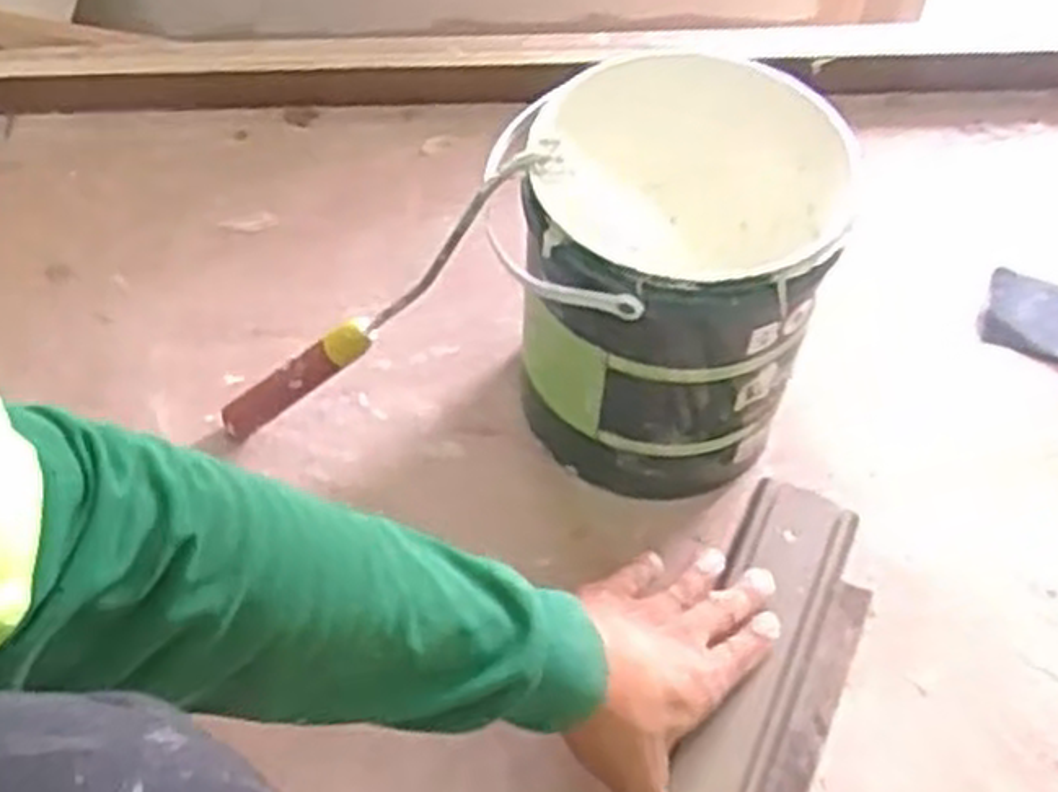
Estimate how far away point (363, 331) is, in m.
0.702
